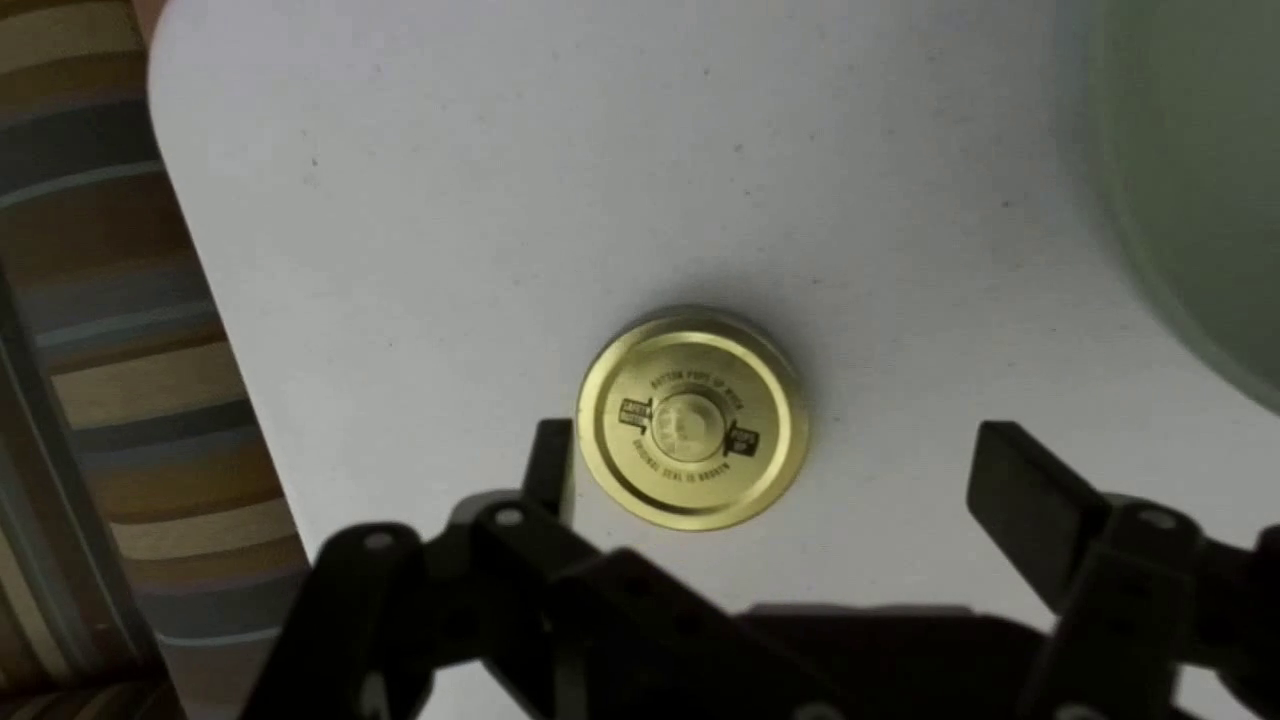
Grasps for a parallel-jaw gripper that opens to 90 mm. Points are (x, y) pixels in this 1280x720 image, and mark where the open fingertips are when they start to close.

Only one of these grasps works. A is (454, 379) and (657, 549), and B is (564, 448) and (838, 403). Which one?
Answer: B

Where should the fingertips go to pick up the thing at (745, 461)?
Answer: [[546, 383], [844, 454]]

